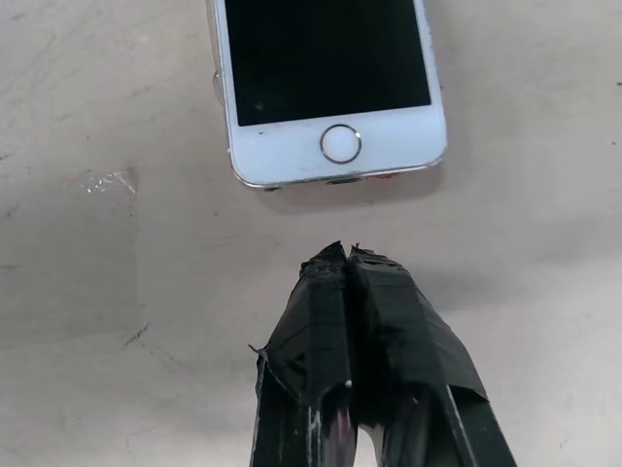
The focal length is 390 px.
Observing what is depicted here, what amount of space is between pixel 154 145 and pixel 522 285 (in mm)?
118

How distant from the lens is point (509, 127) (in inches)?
4.58

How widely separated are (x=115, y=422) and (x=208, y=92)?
100 millimetres

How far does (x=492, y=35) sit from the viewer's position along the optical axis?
0.116 meters

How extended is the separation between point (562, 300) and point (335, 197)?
7.6cm

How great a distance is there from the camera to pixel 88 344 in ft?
0.365

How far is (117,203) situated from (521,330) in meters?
0.126

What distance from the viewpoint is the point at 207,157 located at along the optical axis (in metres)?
0.112

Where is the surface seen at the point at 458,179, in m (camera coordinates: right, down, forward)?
(0.045, -0.016, 0.115)

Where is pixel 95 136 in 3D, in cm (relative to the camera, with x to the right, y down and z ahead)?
(-6.2, -2.8, 11.2)

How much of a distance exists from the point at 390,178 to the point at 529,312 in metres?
0.059

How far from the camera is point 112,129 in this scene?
0.366 feet

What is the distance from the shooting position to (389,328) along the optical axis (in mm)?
63

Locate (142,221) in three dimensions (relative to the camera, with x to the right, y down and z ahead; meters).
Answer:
(-0.048, -0.003, 0.112)

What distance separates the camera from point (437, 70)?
0.377ft

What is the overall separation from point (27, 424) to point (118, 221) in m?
0.063

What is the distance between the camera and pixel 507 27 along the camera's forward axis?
11.7 cm

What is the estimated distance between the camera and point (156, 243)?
0.367 feet
